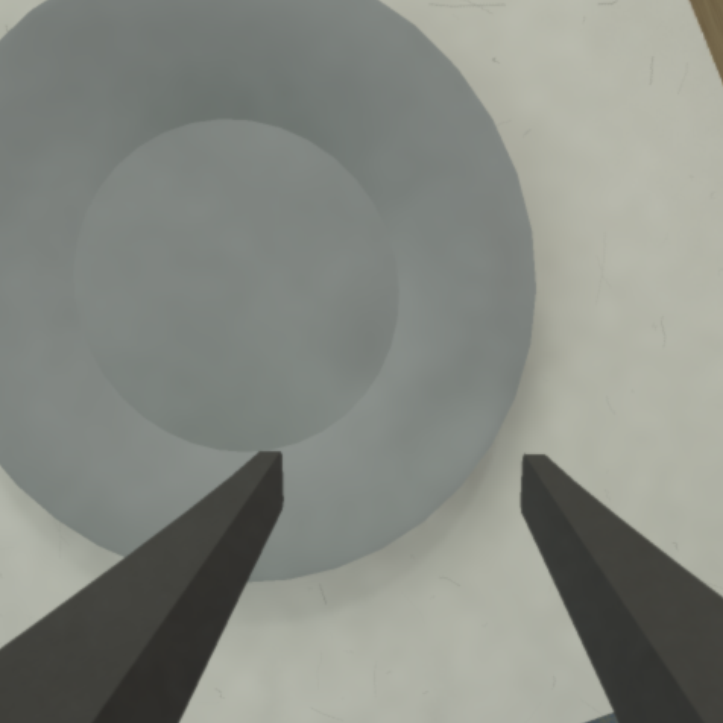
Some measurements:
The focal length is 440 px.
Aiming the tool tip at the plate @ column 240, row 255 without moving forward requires 0.063 metres left and 0.060 metres up.
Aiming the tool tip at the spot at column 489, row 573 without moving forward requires 0.037 metres right and 0.073 metres down.
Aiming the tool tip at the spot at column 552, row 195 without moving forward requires 0.056 metres right and 0.082 metres up.
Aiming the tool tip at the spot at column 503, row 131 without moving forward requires 0.037 metres right and 0.106 metres up.
